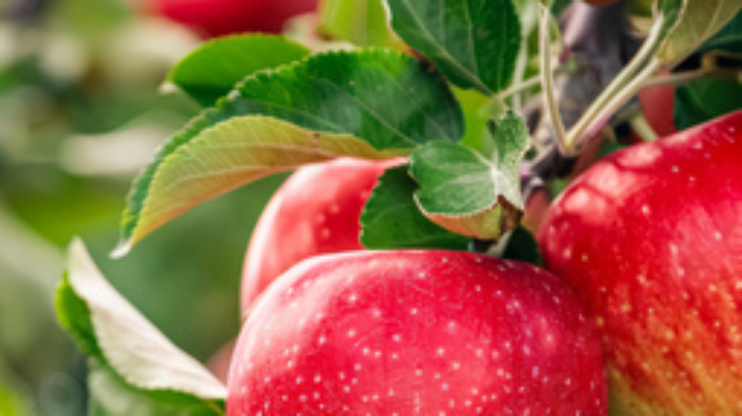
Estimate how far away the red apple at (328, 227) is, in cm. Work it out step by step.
Endpoints: (240, 315), (403, 161)
Physical size ≈ 4.5 cm
Size in the image = √((403 − 240)² + (315 − 161)²) = 224 px
Focal length ≈ 4820 px
Distance = focal length × physical size ÷ size in the image = 4820 × 4.5 ÷ 224 = 96.8 cm
